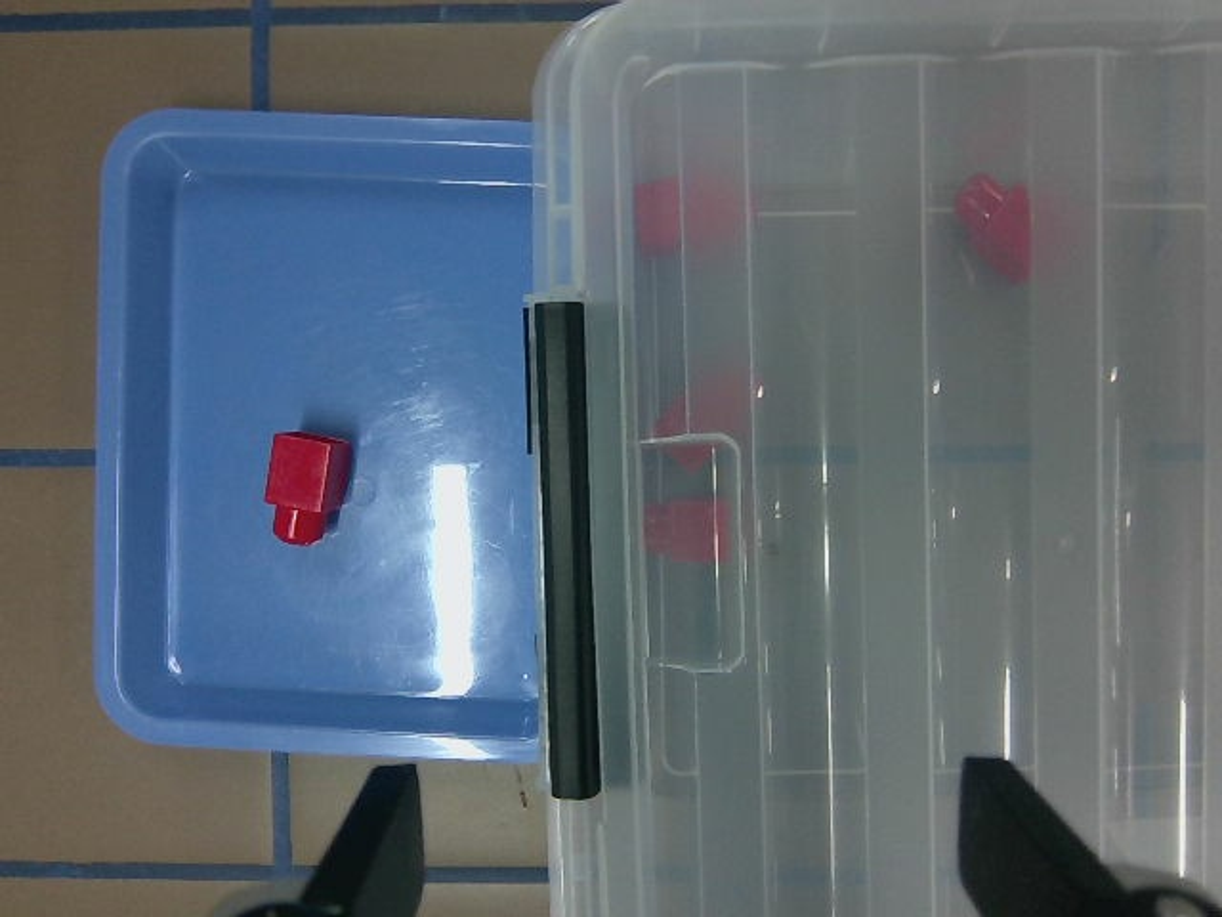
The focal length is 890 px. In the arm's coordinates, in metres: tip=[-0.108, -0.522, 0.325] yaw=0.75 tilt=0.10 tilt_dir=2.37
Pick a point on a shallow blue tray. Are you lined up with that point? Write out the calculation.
Shallow blue tray: at (316, 272)
Where the gripper would land: (647, 557)
Gap right in the image ≈ -0.177 m
Gap up in the image ≈ 0.159 m
Image right, in the arm's axes = (cos(yaw), sin(yaw)) = (cos(0.75), sin(0.75)) = (0.732, 0.682)
Image up, in the arm's axes = (-sin(yaw), cos(yaw)) = (-0.682, 0.732)
Move = gap right * image right + gap up * image up = -0.177 * (0.732, 0.682) + 0.159 * (-0.682, 0.732) = (-0.238, -0.004) m
Target = tip + move = (-0.108, -0.522) + (-0.238, -0.004) = (-0.346, -0.526) m
Distance to move = sqrt((-0.238)^2 + (-0.004)^2) = 0.238 m
Lined up (within 0.02 m)? 0.238 >= 0.02, so no
